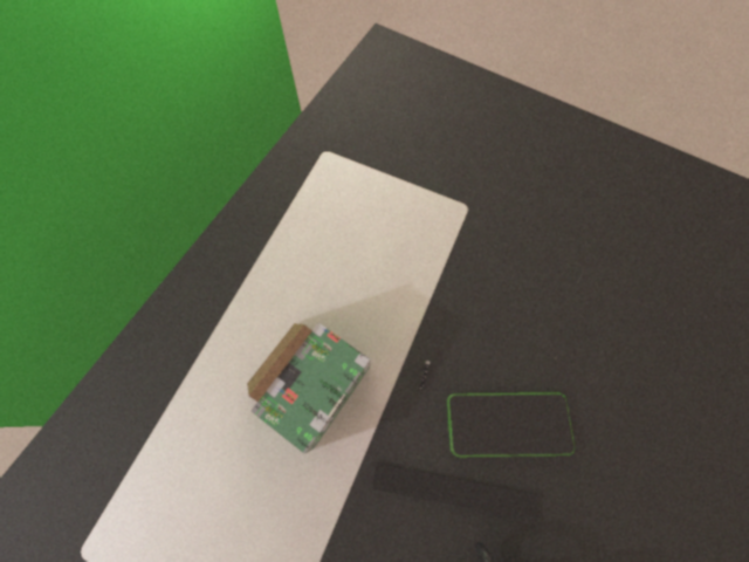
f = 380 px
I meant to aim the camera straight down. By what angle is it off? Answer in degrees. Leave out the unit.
20

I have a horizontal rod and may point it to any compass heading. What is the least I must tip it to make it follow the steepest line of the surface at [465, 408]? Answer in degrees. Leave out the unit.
0

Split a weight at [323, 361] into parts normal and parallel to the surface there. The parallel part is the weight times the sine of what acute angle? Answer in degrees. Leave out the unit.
0

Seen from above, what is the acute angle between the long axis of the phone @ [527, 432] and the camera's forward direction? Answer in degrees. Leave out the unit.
88

